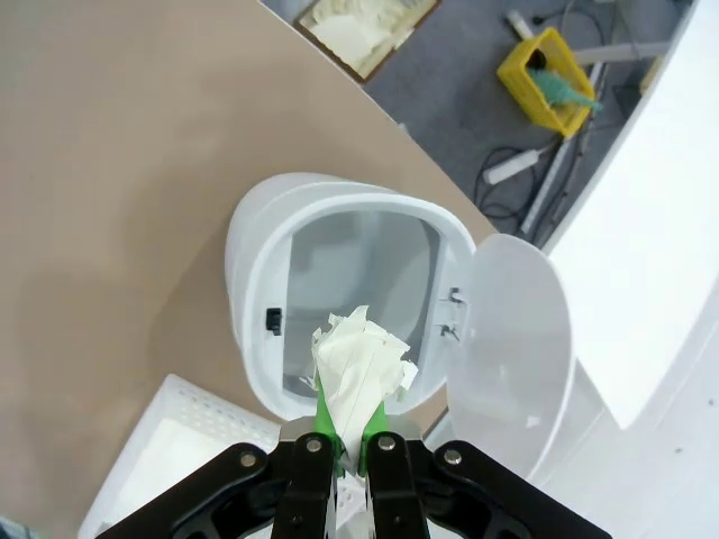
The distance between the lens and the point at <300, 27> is 0.939 metres.
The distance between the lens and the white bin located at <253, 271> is 0.175 metres.
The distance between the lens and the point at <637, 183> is 0.476 metres.
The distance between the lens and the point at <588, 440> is 1.154 metres.
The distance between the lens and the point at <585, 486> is 1.061 metres.
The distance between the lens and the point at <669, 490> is 0.851 metres.
